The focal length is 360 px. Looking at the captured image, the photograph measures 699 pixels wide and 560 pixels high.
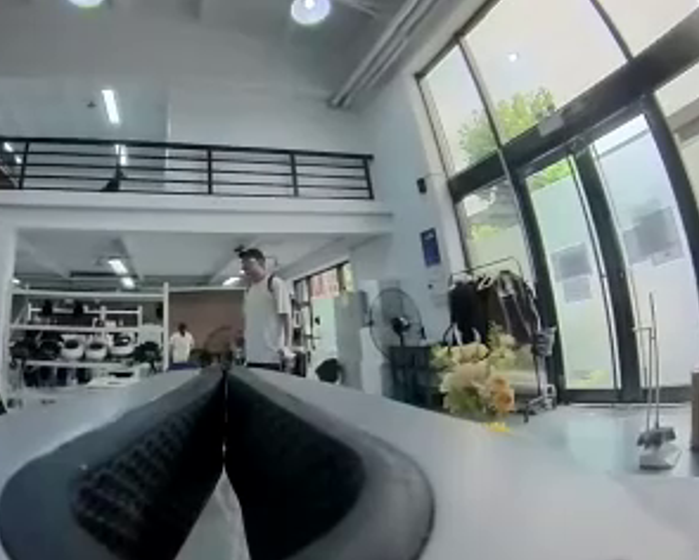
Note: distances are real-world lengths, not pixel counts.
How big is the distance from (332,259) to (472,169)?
3.268 m

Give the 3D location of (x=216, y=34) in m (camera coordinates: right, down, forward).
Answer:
(-1.915, -3.876, 4.557)

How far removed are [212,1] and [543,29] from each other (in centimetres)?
448.4

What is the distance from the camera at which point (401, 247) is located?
5.231 meters

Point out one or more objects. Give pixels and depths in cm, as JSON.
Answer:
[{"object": "yellow flowers", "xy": [479, 366], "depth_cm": 78.1}]

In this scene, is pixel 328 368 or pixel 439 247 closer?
pixel 439 247

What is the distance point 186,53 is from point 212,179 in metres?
2.201

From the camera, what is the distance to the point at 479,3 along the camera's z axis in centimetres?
364.6

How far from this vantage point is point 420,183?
15.652 ft

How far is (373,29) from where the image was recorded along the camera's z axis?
15.791 ft

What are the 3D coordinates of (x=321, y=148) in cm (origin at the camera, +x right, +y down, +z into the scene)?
(-37.6, -201.6, 536.6)

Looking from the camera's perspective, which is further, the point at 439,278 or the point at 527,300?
the point at 439,278

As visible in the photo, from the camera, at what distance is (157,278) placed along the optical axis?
23.282 ft

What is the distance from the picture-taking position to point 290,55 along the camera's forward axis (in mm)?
5179

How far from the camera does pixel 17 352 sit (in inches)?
115.85

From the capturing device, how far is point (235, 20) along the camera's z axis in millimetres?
4521

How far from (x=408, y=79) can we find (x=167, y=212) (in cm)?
384.1
